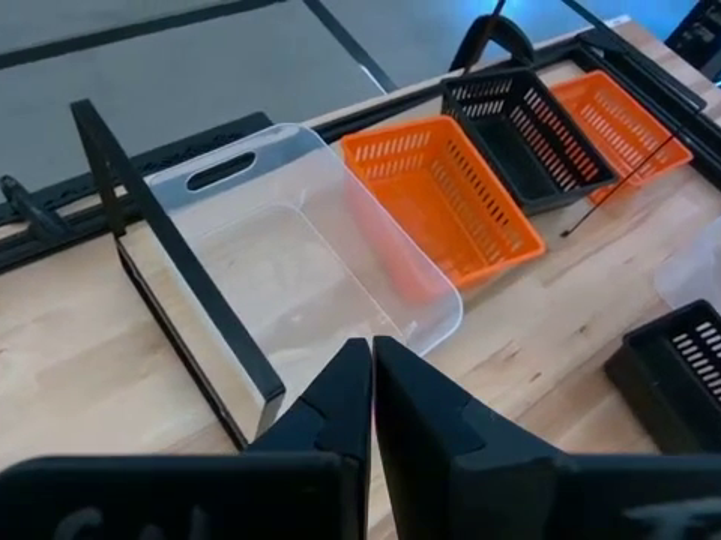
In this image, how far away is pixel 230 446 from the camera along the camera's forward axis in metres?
0.358

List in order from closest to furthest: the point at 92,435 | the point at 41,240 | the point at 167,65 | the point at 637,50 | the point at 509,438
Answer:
the point at 509,438, the point at 92,435, the point at 41,240, the point at 637,50, the point at 167,65

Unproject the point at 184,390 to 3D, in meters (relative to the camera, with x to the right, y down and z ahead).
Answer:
(-0.138, 0.095, 0.369)

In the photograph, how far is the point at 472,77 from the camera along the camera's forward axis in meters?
0.491

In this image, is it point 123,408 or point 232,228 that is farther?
point 232,228

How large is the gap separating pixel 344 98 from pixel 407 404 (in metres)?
1.858

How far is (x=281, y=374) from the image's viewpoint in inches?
15.39

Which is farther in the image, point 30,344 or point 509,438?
point 30,344

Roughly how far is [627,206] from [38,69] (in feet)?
5.963

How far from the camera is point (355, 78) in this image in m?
1.880

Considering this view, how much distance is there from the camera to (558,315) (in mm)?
491

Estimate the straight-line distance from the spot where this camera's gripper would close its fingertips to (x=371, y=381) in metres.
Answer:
0.024

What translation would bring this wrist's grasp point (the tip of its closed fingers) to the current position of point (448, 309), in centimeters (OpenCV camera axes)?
(6.2, 0.9, 25.5)

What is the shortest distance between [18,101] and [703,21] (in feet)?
9.164

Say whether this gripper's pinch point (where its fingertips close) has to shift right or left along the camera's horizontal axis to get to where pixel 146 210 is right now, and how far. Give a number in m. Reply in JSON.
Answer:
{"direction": "left", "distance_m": 0.110}

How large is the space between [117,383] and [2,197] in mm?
1287

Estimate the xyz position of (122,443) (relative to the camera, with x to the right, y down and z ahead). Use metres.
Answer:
(-0.174, 0.127, 0.341)

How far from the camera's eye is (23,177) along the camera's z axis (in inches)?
53.02

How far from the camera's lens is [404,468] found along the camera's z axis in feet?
0.258

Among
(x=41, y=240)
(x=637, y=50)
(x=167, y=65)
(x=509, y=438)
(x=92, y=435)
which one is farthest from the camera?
(x=167, y=65)

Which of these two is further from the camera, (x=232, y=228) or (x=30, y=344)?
(x=232, y=228)

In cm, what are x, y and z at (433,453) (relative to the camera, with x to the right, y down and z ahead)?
(1.0, 2.4, 6.5)

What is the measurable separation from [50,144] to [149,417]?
142.6 cm

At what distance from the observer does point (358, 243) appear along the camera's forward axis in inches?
16.63

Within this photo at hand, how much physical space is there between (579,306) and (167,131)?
1.437 metres

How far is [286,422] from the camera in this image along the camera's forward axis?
0.066 meters

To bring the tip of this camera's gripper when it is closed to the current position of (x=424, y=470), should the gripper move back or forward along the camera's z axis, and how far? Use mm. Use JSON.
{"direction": "back", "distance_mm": 41}
